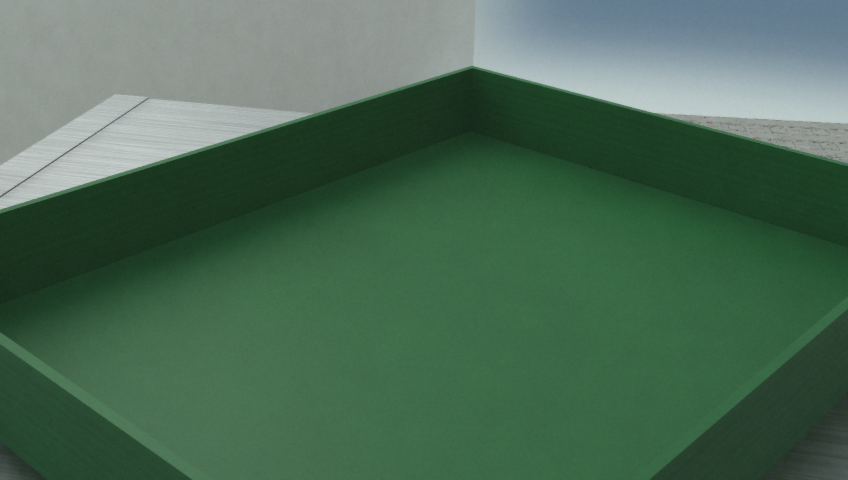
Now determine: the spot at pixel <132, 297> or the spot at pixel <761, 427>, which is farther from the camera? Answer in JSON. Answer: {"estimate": "spot at pixel <132, 297>"}
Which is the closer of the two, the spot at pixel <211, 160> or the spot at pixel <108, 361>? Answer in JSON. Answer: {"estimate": "spot at pixel <108, 361>"}
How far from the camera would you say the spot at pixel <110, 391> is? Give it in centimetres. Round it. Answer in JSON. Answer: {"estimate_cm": 24}
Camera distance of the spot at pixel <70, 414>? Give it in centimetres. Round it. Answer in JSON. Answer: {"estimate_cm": 20}
